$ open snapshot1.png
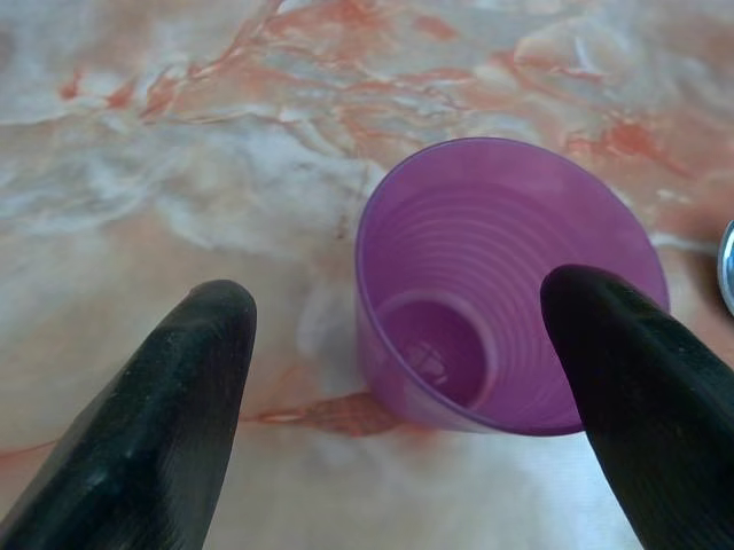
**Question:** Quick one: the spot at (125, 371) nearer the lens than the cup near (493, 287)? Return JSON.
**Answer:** {"value": true}

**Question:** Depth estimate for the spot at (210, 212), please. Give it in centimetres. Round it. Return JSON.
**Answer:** {"value_cm": 20}

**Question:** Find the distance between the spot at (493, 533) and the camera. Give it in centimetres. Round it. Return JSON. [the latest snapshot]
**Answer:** {"value_cm": 16}

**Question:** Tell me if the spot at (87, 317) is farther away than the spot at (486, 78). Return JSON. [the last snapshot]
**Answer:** {"value": false}

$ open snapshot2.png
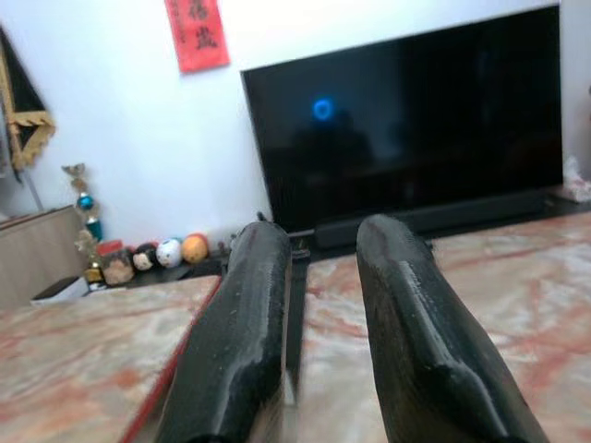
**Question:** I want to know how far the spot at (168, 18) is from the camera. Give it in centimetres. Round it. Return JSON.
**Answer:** {"value_cm": 140}

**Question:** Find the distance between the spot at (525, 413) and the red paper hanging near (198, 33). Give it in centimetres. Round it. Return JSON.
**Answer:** {"value_cm": 160}

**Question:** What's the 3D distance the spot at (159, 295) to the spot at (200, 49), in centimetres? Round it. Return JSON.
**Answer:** {"value_cm": 102}

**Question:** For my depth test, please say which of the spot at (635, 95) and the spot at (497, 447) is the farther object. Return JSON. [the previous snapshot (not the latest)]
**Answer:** {"value": "spot at (635, 95)"}

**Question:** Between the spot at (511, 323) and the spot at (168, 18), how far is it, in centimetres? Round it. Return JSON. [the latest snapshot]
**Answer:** {"value_cm": 150}

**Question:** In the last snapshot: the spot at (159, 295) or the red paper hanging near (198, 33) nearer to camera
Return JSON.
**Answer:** {"value": "spot at (159, 295)"}

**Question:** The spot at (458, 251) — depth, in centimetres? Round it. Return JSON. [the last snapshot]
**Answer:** {"value_cm": 73}

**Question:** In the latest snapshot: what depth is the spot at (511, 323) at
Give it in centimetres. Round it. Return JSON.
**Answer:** {"value_cm": 47}

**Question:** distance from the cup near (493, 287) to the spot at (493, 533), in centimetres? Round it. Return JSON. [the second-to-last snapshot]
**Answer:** {"value_cm": 9}

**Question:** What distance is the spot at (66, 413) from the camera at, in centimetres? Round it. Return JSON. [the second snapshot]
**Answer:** {"value_cm": 48}

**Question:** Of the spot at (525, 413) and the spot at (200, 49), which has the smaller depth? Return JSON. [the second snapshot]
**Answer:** {"value": "spot at (525, 413)"}

